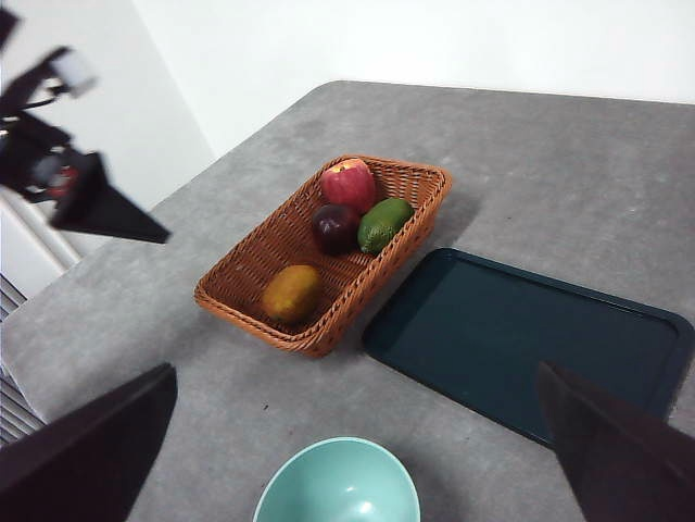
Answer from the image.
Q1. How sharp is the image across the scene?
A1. The items on the table are fairly clear, while the robot parts near the left and bottom edges look blurry.

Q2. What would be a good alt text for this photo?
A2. A wicker basket of fruit sits on a grey table beside a dark tray and a light turquoise bowl, with robot grippers in view.

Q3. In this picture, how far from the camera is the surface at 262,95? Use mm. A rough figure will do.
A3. 1249

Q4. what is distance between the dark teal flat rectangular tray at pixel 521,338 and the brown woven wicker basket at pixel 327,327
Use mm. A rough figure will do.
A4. 182

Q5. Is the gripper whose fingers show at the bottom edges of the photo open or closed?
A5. Open, with fingers apart

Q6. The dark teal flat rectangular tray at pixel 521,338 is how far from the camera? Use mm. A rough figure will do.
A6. 459

